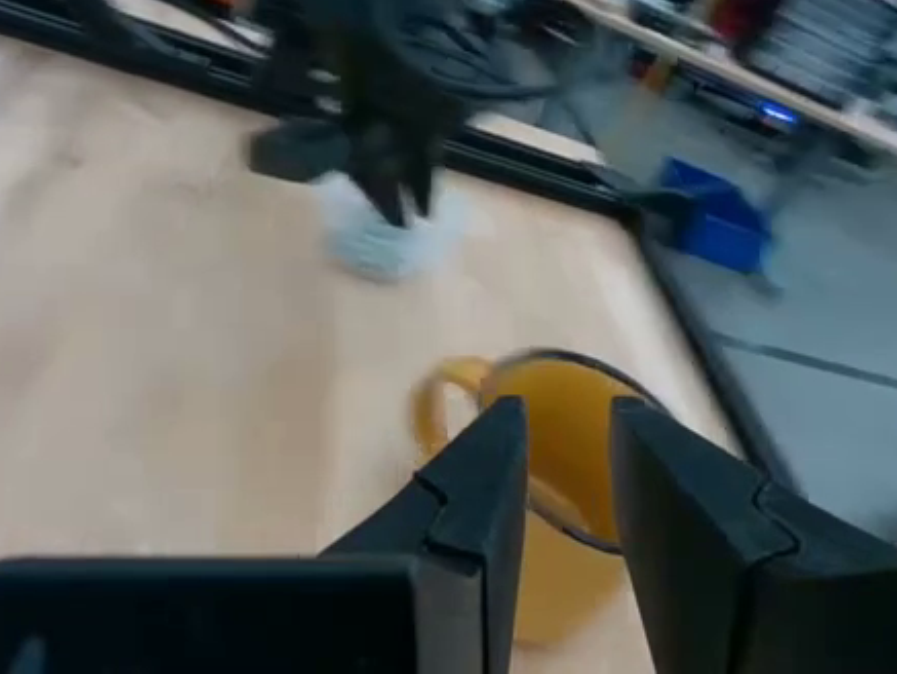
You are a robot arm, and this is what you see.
Question: Is the arm lined up on the mug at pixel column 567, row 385, give or take 4cm? Return a boolean.
Answer: False

Question: After going 33cm forward, am I still short of the mug? Return a boolean.
Answer: False

